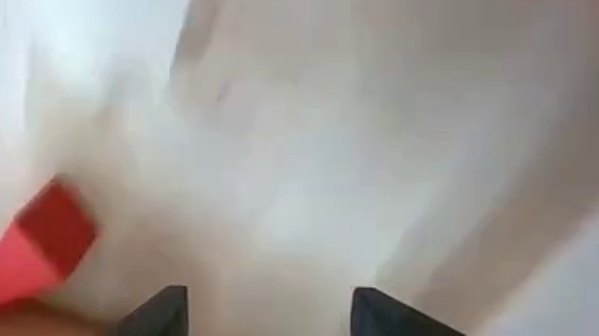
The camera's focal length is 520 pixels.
the red block near column 33, row 251 distance to camera: 0.162 m
